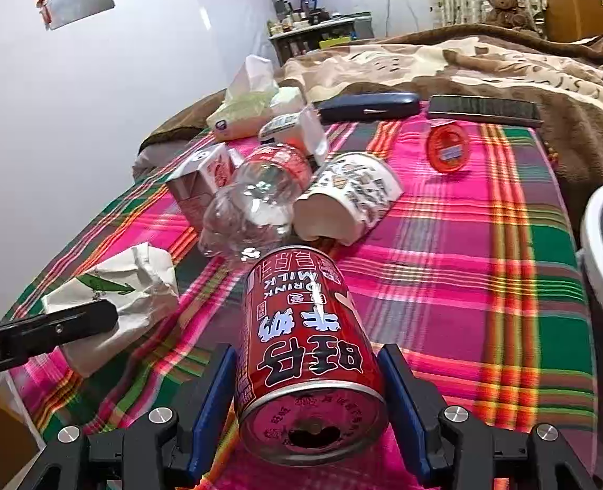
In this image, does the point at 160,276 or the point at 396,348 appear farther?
the point at 160,276

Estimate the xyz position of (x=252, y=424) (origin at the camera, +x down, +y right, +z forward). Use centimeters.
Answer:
(5.1, -1.4, 8.3)

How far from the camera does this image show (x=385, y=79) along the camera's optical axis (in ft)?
2.546

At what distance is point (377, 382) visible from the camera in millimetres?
90

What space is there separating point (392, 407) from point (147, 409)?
0.142 m

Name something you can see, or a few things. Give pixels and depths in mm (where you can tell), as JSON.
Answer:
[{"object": "clear plastic bottle", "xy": [259, 196]}, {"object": "red round lid", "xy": [449, 148], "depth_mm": 251}, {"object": "brown blanket", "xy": [576, 80]}, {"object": "patterned paper cup", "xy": [349, 196], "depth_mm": 214}, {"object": "tissue pack", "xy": [248, 106], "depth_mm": 469}, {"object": "black comb", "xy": [483, 110], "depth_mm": 346}]

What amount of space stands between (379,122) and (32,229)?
4.428 ft

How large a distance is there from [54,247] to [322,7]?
8.647ft

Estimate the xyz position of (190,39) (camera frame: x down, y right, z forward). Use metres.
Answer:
(-1.242, -0.657, 1.589)

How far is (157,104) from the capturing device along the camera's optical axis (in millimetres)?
1497

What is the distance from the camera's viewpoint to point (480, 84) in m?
0.543

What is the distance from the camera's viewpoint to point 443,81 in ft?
1.794

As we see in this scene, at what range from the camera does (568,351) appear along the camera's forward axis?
0.372ft

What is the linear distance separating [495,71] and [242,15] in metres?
1.932

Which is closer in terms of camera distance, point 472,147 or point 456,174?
point 456,174

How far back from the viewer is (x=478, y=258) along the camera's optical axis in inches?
7.03

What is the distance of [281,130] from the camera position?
1.073 feet
